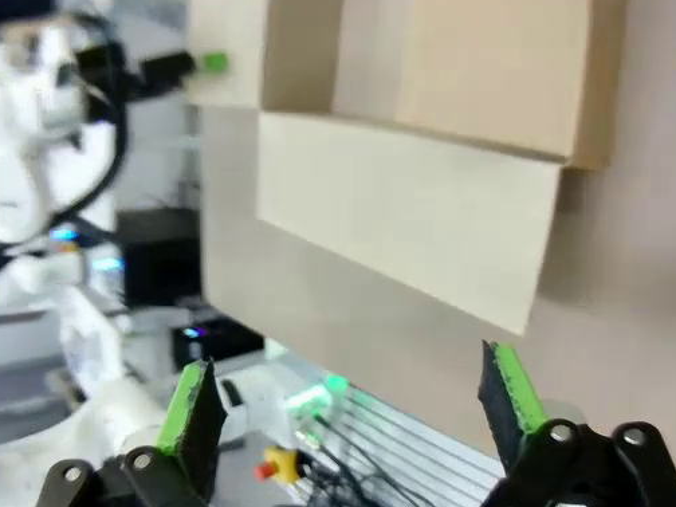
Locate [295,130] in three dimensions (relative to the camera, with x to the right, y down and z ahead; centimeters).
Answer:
(-4.2, -12.3, 48.0)

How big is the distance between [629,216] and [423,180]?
0.173 m

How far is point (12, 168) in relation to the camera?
0.435 meters

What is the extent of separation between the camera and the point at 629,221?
0.345m

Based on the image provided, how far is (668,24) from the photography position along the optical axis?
28.9cm

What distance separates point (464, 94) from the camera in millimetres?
311

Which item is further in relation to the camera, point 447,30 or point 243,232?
point 243,232

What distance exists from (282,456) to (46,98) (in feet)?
2.608

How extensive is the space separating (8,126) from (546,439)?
1.773ft

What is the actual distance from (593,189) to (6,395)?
560.2 cm

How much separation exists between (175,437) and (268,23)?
1.574 feet

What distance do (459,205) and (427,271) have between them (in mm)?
61

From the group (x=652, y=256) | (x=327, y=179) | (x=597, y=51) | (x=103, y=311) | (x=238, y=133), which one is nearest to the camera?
(x=597, y=51)

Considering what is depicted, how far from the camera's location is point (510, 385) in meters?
0.115

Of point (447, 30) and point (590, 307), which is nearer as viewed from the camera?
point (447, 30)

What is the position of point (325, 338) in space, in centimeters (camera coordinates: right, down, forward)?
(-1.7, 11.4, 65.0)

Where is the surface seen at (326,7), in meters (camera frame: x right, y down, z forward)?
(-0.012, -0.290, 0.528)

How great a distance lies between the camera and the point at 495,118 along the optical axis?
0.990 feet

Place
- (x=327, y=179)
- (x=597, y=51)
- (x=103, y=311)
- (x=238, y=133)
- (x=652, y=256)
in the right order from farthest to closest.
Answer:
(x=103, y=311)
(x=238, y=133)
(x=327, y=179)
(x=652, y=256)
(x=597, y=51)

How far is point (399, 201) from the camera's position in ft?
1.284

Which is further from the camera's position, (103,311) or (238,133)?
(103,311)

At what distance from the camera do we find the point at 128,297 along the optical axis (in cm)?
168.6

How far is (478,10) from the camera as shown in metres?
0.284
